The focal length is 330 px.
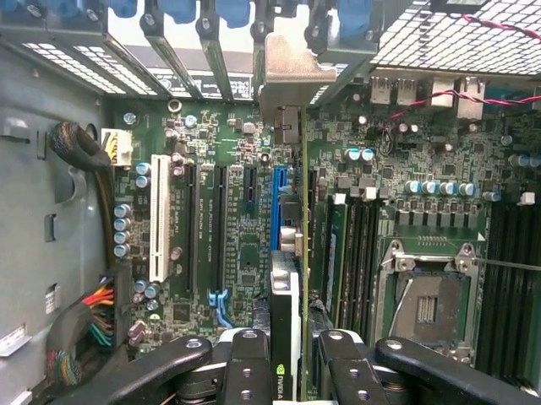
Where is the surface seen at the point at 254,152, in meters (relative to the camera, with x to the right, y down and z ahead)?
(-0.010, -0.038, 0.234)

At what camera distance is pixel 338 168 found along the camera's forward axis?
23.8cm

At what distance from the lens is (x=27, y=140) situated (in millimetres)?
154

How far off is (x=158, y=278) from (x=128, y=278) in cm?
2.4

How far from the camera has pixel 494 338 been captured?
9.95 inches

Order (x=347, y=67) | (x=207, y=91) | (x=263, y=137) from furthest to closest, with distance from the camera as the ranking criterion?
(x=263, y=137), (x=207, y=91), (x=347, y=67)

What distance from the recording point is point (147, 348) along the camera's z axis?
0.796 ft

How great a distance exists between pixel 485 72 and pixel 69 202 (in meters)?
0.260

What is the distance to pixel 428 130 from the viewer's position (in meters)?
0.237

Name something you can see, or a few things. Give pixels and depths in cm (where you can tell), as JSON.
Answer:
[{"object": "motherboard", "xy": [229, 254], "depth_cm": 24.0}, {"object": "gpu", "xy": [287, 245]}, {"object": "metal bracket", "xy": [283, 84]}]

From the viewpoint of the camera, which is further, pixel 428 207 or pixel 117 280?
pixel 428 207

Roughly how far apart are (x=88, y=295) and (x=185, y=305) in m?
0.067

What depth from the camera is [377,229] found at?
23.8 centimetres

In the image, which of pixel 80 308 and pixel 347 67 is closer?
pixel 347 67

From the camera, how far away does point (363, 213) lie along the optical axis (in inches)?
9.25

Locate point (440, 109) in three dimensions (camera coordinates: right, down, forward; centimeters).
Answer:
(11.2, -6.3, 21.5)

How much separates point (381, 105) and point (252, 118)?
91mm

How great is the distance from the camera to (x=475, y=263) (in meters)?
0.246
